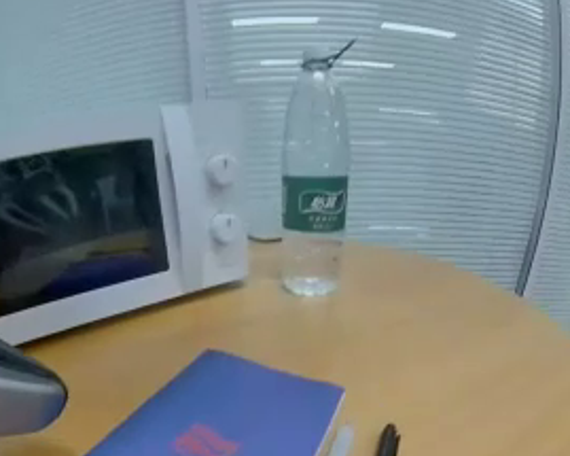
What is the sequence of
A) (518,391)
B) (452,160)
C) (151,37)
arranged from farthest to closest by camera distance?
(452,160), (151,37), (518,391)

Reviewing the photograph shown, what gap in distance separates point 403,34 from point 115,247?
88.8 centimetres

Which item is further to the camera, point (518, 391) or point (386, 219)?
point (386, 219)

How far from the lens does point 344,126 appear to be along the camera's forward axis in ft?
1.342

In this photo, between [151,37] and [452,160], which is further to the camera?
[452,160]

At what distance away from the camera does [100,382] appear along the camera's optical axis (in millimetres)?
247

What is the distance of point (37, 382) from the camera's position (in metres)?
0.101

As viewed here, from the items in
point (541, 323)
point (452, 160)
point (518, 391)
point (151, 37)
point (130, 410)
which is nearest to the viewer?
point (130, 410)

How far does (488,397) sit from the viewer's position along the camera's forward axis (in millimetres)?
242

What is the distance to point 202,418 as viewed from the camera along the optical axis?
0.215 m

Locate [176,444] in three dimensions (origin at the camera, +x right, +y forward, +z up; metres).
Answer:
(-0.077, 0.188, -0.155)

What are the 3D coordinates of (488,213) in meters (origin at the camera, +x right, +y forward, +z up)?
(0.636, 0.957, 0.070)

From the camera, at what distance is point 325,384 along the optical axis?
0.261 metres

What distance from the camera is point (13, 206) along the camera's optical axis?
0.268 m

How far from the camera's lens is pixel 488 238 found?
977 mm

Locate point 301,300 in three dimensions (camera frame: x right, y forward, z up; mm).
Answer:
(24, 431, -97)

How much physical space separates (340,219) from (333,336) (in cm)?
15.6

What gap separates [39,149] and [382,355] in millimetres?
412

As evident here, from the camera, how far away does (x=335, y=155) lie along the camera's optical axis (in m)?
0.406

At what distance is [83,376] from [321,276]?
320 mm

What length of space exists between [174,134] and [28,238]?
19.7cm

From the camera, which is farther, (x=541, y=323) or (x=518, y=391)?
(x=541, y=323)

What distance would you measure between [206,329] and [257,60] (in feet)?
2.370
